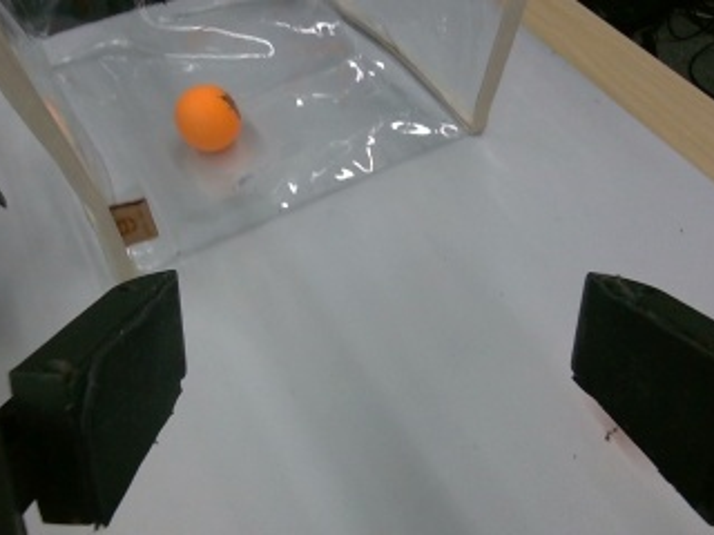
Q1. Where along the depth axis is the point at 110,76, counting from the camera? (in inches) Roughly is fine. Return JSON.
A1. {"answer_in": 14}

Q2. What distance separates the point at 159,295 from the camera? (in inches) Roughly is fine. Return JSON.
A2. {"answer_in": 3}

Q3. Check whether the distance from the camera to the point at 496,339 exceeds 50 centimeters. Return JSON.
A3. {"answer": false}

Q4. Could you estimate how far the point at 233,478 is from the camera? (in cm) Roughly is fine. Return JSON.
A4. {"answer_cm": 22}

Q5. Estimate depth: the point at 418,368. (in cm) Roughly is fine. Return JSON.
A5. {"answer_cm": 25}

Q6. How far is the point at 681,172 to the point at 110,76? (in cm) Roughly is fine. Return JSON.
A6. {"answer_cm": 40}

